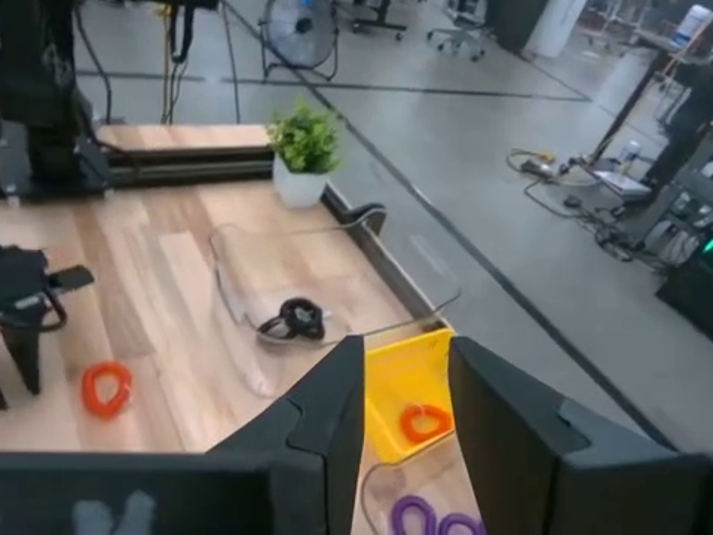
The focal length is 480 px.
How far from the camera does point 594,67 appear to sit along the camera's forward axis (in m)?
5.199

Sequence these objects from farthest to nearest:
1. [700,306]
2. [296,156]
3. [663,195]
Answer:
1. [663,195]
2. [700,306]
3. [296,156]

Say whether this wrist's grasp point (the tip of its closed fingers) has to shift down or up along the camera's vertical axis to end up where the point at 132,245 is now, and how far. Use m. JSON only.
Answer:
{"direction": "up", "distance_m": 0.046}

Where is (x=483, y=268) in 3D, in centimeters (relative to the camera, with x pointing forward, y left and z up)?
(238.1, -62.8, -0.4)

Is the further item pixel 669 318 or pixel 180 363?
pixel 669 318

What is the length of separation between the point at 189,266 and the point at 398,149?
268.9cm

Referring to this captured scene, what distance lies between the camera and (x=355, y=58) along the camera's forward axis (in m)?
4.280

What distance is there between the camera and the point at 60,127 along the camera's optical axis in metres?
0.579

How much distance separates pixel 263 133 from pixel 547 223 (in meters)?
2.415

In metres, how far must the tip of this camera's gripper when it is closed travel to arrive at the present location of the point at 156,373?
0.439

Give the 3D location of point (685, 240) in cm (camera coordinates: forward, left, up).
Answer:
(280.1, -194.0, 16.2)

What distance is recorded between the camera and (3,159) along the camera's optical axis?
0.612 meters

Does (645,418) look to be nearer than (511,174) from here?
Yes

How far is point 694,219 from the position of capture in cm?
277.3

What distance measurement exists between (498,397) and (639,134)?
14.288ft

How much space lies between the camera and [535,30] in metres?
5.458

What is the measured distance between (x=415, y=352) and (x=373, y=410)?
112 mm

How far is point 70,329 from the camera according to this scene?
0.493 m

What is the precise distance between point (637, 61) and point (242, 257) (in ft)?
18.421

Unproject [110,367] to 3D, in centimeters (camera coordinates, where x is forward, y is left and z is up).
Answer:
(47.2, 24.1, -9.8)

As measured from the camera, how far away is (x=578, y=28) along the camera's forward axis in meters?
5.417

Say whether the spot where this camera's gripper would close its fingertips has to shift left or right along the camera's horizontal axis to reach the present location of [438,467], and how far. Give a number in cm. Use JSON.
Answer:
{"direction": "right", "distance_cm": 7.3}

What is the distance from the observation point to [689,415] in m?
1.966

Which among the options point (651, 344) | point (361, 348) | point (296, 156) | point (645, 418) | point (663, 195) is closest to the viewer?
point (361, 348)

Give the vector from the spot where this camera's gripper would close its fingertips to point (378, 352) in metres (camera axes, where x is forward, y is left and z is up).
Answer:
(0.407, -0.011, -0.072)

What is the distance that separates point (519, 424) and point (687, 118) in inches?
147.68

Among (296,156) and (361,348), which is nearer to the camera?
(361,348)
